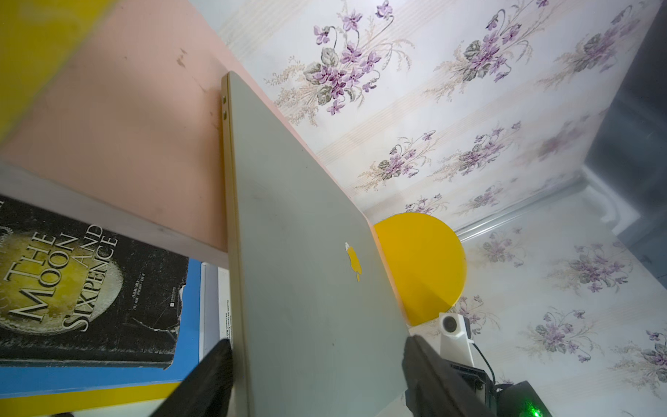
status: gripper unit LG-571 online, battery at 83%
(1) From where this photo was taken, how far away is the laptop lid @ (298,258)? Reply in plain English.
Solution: Close to 14.5 centimeters.
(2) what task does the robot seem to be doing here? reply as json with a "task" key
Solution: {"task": "gripping or handling a closed laptop near a shelf"}
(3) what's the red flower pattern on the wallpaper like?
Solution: the flowers on the wallpaper are actually purple, not red.
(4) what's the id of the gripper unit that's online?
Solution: it's LG-571
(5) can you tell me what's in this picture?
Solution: a gripper's dark fingers are around a slim grey laptop, with a worn black book, a yellow round object and floral wallpaper nearby.
